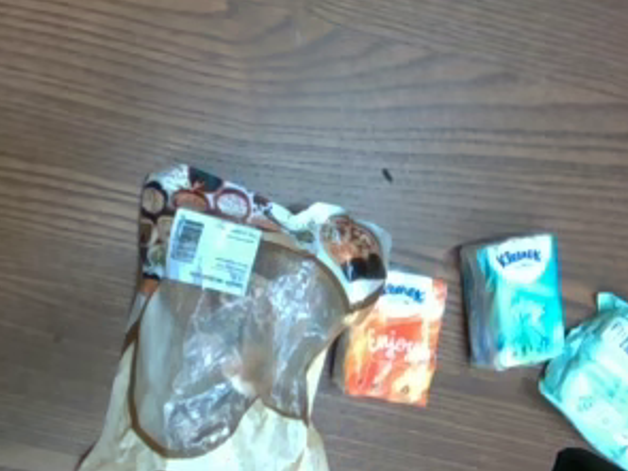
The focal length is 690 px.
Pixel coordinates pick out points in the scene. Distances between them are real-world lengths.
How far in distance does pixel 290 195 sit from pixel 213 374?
4.55 inches

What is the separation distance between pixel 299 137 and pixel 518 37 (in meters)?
0.154

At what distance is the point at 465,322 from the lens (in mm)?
442

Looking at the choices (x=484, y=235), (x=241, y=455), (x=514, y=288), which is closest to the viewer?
(x=241, y=455)

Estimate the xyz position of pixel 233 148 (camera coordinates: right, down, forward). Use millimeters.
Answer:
(-49, -52, 407)

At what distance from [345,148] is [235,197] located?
75mm

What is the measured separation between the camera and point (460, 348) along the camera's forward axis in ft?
1.447

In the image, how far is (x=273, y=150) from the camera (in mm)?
413

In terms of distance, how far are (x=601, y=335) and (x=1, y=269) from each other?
353 millimetres

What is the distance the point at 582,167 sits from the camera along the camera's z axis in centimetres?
46.2

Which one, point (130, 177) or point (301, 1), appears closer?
point (130, 177)

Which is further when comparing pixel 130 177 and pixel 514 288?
pixel 514 288

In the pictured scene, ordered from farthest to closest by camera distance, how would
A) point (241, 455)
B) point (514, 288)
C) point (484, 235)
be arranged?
point (484, 235) → point (514, 288) → point (241, 455)

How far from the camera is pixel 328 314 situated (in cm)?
38.9

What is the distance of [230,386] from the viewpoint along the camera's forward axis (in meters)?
0.371

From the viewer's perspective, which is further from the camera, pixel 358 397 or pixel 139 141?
pixel 358 397

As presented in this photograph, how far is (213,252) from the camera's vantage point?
37.3 centimetres

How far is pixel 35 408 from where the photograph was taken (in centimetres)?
37.7

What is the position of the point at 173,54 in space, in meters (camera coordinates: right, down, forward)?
(-0.083, -0.106, 0.399)

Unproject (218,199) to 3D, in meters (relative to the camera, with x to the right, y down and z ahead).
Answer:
(-0.056, -0.021, 0.393)

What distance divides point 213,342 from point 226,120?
13.1 cm

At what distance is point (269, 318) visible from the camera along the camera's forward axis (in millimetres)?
373

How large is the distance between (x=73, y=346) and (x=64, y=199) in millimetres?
85
